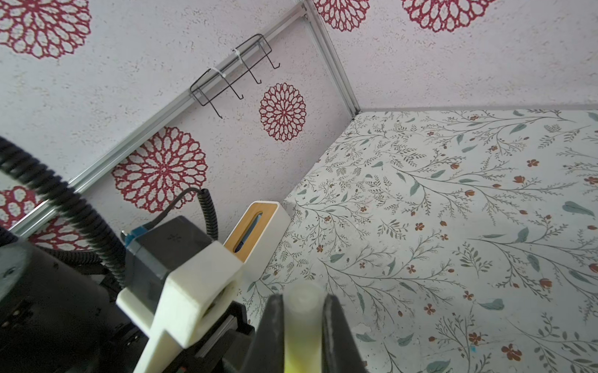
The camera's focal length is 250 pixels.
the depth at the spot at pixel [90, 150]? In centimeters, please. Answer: Depth: 54.1 centimeters.
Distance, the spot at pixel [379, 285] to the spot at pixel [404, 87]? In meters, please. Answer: Looks like 0.542 meters.
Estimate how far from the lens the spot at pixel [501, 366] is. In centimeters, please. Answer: I'd say 29.1 centimeters.
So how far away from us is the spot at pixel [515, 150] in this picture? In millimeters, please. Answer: Maybe 445 millimeters.
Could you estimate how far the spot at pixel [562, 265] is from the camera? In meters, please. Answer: Close to 0.314 meters.
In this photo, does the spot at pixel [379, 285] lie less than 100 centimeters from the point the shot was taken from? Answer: Yes.
